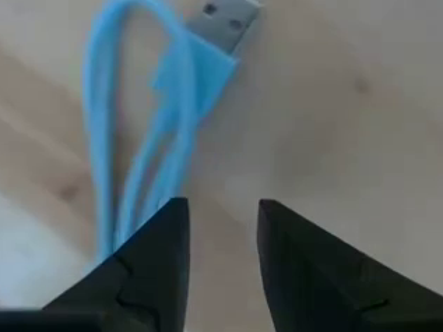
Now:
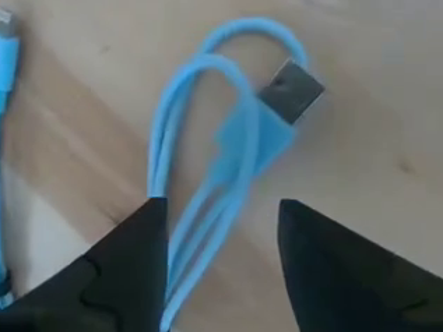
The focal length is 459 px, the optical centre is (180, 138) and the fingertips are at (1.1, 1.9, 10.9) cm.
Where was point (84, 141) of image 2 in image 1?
[15, 112]
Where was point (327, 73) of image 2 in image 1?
out of view
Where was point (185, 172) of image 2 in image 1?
[127, 127]
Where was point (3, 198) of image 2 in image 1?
out of view
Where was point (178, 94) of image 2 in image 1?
[103, 41]
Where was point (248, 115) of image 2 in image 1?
[179, 51]
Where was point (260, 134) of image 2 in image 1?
[196, 70]
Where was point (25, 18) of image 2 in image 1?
out of view
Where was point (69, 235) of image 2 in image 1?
[19, 218]
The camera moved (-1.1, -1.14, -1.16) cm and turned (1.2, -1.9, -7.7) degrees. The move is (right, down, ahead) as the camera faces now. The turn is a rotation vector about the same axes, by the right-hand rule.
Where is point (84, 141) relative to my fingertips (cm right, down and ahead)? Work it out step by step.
In image 1: (15, 112)
Lens distortion: small
Corrected for the turn = (15, 112) rotated by (-1.2, 1.9, 7.7) degrees = (36, 101)
Parallax in x = 36 − 84 = -48 px
Pixels from centre = 36 − 180 = -144 px
Depth = (focal length × move right − pixels from centre × move ahead) / parallax = (459 × (-1.1) − (-144) × (-1.16)) / (-48) = (-504.9 − 167.04) / (-48) = -671.94 / (-48) = 14.0 cm
Right of the camera = (x − centre x) × depth / focal length = (84 − 180) × 14.0 / 459 = -2.9 cm
Down from the camera = (y − centre y) × depth / focal length = (141 − 138) × 14.0 / 459 = 0.1 cm
Offset = (right, down, depth) − fingertips = (-2.9, 0.1, 14.0) − (1.1, 1.9, 10.9) = (-4.0, -1.8, 3.1) cm
Would the fingertips close on that exact spot? no
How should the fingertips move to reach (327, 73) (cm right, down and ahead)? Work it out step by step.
In image 1: out of view, so can't triangulate
Depth by eye ≈ 11.5 cm
Right of the camera = (x − centre x) × depth / focal length = (327 − 180) × 11.5 / 459 = 3.7 cm
Down from the camera = (y − centre y) × depth / focal length = (73 − 138) × 11.5 / 459 = -1.6 cm
Offset = (right, down, depth) − fingertips = (3.7, -1.6, 11.5) − (1.1, 1.9, 10.9) = (2.6, -3.5, 0.6) cm
Would the fingertips close on that exact spot? no
